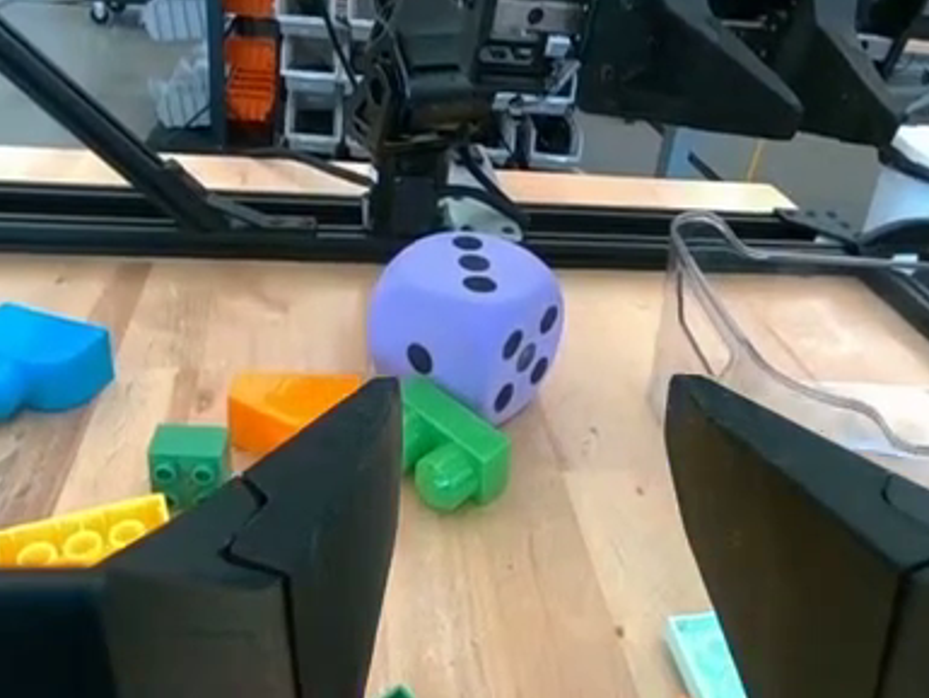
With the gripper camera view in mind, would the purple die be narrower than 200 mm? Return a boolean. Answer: true
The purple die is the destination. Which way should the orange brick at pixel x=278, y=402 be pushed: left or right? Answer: right
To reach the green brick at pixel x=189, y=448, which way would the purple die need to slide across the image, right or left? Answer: left
